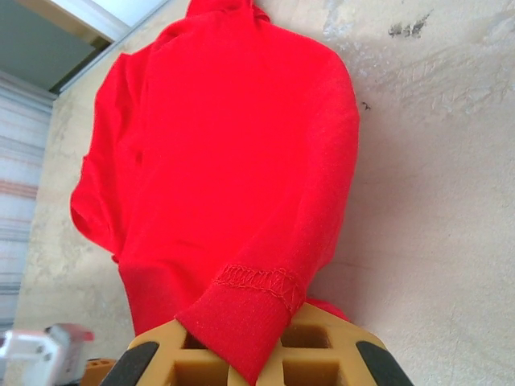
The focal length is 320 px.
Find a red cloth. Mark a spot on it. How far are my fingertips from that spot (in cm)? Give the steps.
Where the fingertips would meet: pixel (257, 305), depth: about 9.4 cm
Red cloth: pixel (213, 185), depth: about 33.9 cm
Forward = object depth - fingertip depth = 33.9 - 9.4 = 24.5 cm
Right of the fingertips: about -4.6 cm
Down from the fingertips: about -4.0 cm
Distance = sqrt(forward^2 + right^2 + down^2) = sqrt(24.5^2 + (-4.6)^2 + (-4.0)^2) = 25.2 cm
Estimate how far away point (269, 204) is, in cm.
29.6
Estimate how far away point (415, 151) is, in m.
0.25
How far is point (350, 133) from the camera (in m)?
0.21
